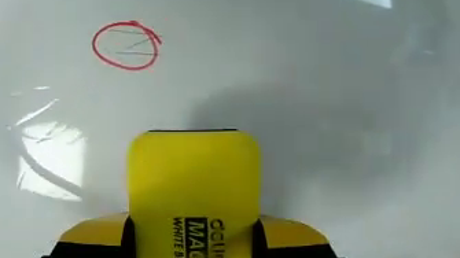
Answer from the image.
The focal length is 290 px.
front-most of the board, the eraser ... eraser
measured distance the eraser at (192, 239) to the board at (338, 73) (mm) ... 134
width (the red circle) (mm) ... 29
depth at the red circle (mm) ... 166
